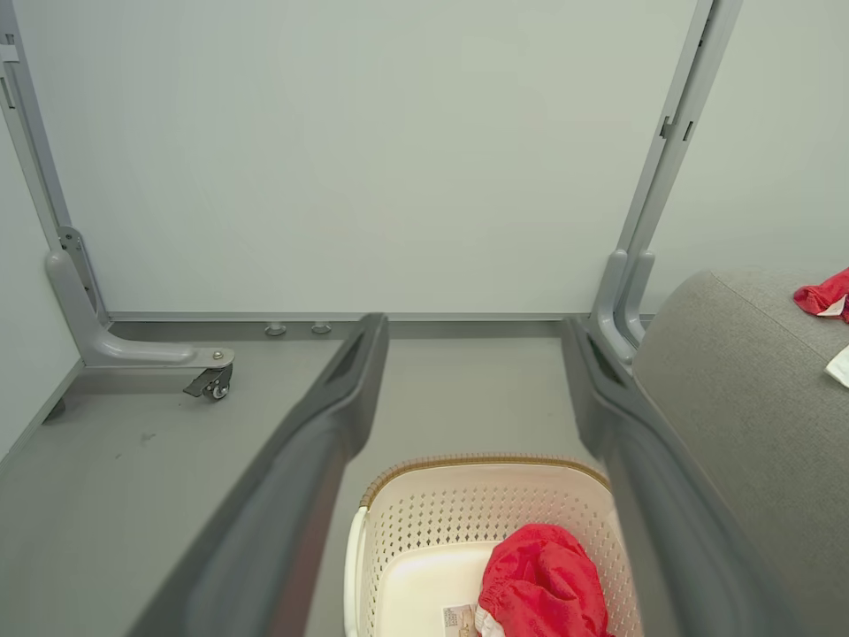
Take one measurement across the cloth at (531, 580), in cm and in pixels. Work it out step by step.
Physical size ≈ 12.7 cm
Edge pixels: (483, 580), (599, 580)
Apparent size = 599 - 483 = 116 px
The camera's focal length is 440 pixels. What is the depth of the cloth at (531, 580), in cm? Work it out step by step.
Depth = focal length · physical size / apparent size = 440 · 12.7 / 116 = 48.2 cm
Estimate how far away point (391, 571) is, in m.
0.514
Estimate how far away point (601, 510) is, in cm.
50.2
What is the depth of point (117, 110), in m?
0.586
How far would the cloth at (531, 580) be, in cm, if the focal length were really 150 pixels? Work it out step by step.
Depth = focal length · physical size / apparent size = 150 · 12.7 / 116 = 16.4 cm
